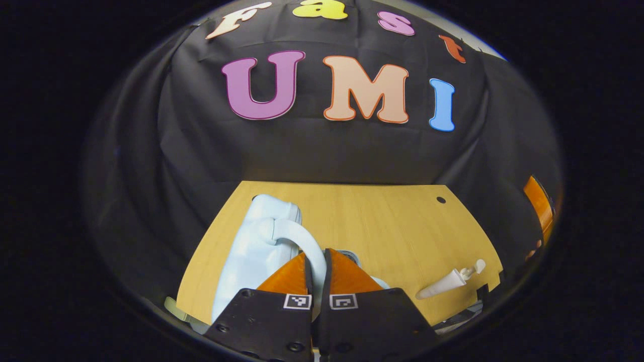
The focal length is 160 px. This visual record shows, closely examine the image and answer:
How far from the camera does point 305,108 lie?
507 mm

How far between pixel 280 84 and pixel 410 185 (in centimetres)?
76.4

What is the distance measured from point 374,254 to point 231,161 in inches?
28.10

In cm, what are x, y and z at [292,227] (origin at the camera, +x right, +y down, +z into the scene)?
(-2.7, 4.4, 14.2)

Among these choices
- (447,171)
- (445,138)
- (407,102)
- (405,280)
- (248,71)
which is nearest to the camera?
(405,280)

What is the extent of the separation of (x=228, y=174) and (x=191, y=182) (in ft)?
0.772

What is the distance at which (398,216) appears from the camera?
54.5cm

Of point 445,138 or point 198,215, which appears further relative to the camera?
point 198,215

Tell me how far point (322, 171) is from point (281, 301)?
64.3 cm

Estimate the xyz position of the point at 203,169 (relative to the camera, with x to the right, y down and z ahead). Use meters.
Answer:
(-0.593, -0.086, 0.649)

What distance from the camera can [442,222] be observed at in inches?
19.61

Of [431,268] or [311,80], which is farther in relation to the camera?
[311,80]

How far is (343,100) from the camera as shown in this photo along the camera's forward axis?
486mm

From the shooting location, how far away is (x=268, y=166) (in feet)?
2.220

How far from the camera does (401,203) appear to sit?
0.609 meters

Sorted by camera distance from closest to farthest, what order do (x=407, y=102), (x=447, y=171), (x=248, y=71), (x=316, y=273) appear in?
(x=316, y=273) < (x=248, y=71) < (x=407, y=102) < (x=447, y=171)

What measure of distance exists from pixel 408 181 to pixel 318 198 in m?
0.462

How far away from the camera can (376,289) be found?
7.5cm

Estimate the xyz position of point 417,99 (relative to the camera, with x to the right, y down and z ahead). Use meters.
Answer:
(0.379, -0.381, 0.468)

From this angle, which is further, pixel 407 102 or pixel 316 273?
pixel 407 102

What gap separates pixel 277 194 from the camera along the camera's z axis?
65.5cm

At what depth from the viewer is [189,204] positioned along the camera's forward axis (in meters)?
0.669

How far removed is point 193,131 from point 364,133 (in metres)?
0.753
